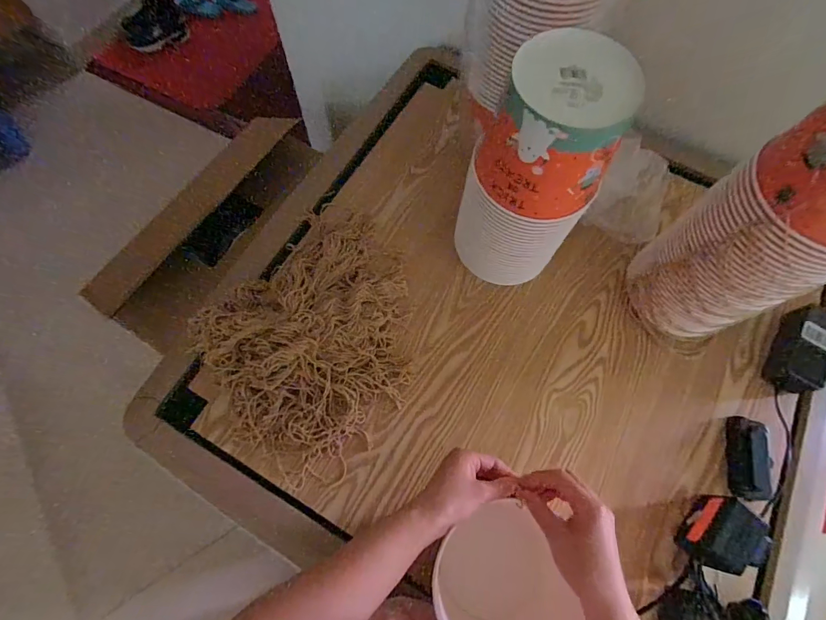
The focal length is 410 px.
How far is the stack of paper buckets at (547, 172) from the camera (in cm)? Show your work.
Edge pixels: (598, 32), (487, 282)
Actual size ≈ 35.9 cm
Size in pixels = √((598 - 487)² + (282 - 32)²) = 274 px
Distance = focal length × actual size / size in pixels = 410 × 35.9 / 274 = 53.7 cm
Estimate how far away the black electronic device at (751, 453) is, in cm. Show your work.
Edge pixels: (747, 418), (749, 501)
Actual size ≈ 11.4 cm
Size in pixels = √((749 - 747)² + (501 - 418)²) = 83 px
Distance = focal length × actual size / size in pixels = 410 × 11.4 / 83 = 56.3 cm
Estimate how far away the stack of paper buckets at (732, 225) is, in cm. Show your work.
Edge pixels: (629, 304), (825, 149)
Actual size ≈ 29.4 cm
Size in pixels = √((825 - 629)² + (304 - 149)²) = 250 px
Distance = focal length × actual size / size in pixels = 410 × 29.4 / 250 = 48.2 cm
